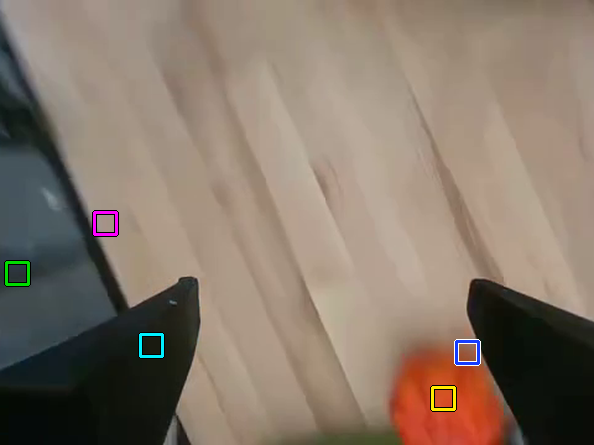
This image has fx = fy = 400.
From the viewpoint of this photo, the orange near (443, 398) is 10.2 inches away.
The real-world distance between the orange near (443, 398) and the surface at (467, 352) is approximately 2.2 inches.
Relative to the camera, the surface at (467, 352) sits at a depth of 11.8 inches.
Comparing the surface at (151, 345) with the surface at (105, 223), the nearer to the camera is the surface at (151, 345).
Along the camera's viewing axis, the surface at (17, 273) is 16.3 inches out.
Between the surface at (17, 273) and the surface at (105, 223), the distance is 4.3 inches.
